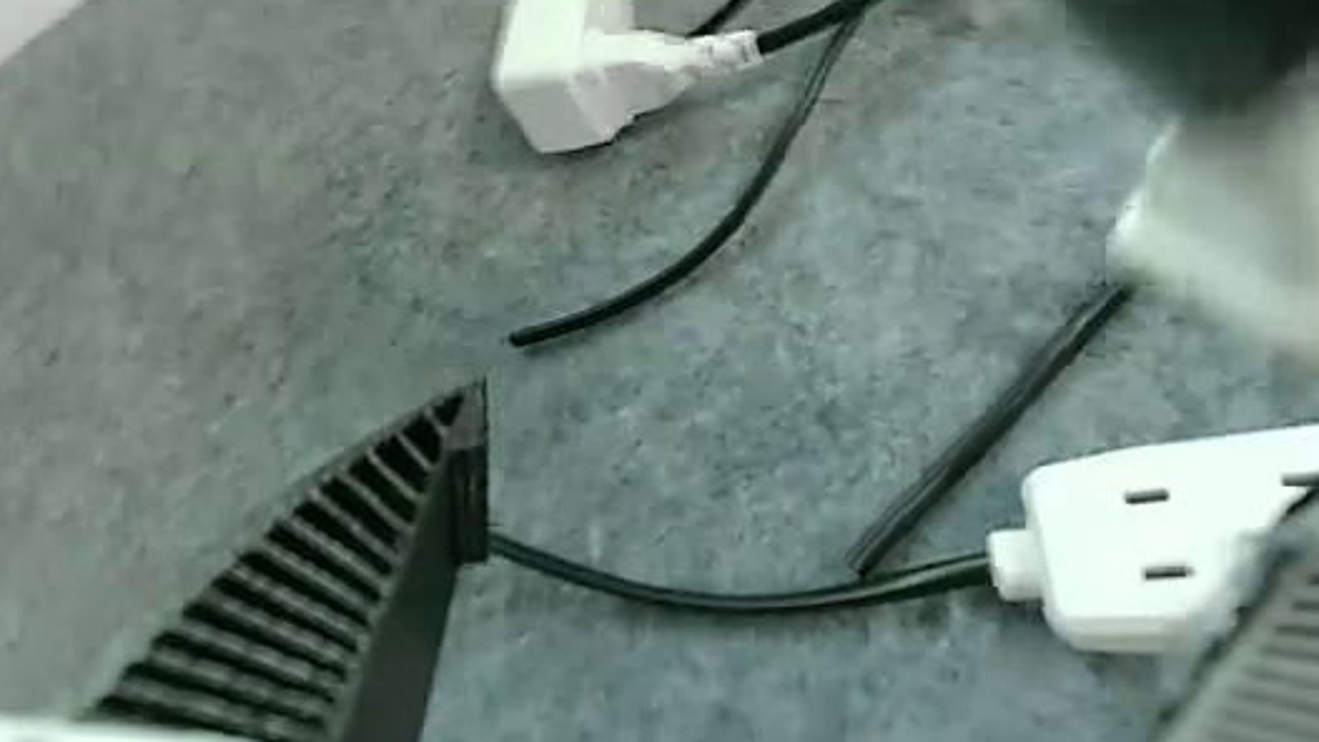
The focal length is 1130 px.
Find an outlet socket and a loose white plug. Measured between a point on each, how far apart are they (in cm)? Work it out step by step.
Outlet socket: at (1159, 550), depth ≈ 17.2 cm
Loose white plug: at (567, 76), depth ≈ 25.4 cm
Difference across the image ≈ 12.2 cm
Depth difference = 25.4 − 17.2 = 8.2 cm
Straight-line distance = √(difference across the image² + depth difference²) = √(12.2² + 8.2²) = 14.7 cm
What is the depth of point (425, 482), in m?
0.110
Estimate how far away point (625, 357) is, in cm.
24.9
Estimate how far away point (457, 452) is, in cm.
11.4
